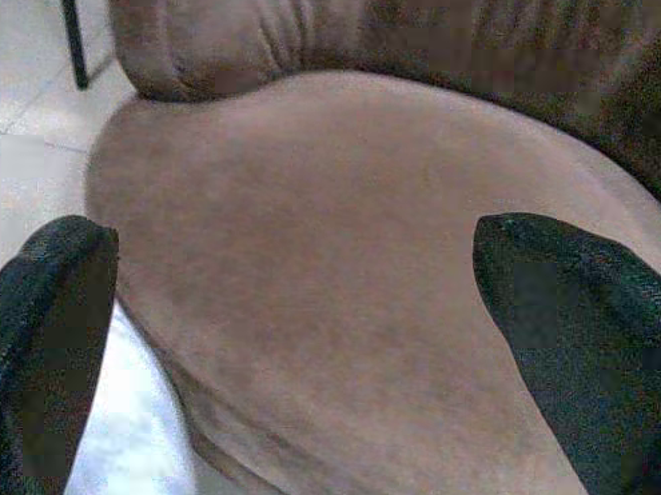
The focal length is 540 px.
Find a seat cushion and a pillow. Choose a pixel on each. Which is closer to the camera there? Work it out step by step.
Seat cushion: at (294, 218), depth: about 49.7 cm
Pillow: at (592, 324), depth: about 7.2 cm
Depths: 7.2 < 49.7
Answer: pillow
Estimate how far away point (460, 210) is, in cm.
51.8
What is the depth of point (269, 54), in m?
0.672
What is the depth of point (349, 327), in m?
0.431
